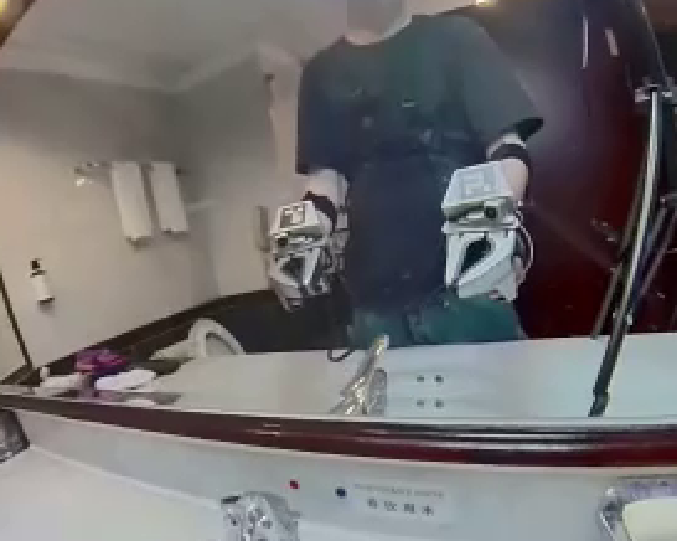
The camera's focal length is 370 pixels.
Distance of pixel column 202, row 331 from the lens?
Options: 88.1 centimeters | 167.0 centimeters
167.0 centimeters
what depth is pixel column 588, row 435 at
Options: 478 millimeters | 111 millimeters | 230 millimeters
230 millimeters
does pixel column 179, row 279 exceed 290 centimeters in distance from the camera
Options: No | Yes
No
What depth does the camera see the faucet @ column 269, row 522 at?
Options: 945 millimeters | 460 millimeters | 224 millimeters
224 millimeters
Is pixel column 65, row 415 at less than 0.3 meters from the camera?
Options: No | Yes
No
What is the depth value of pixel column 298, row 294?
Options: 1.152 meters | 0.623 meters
0.623 meters
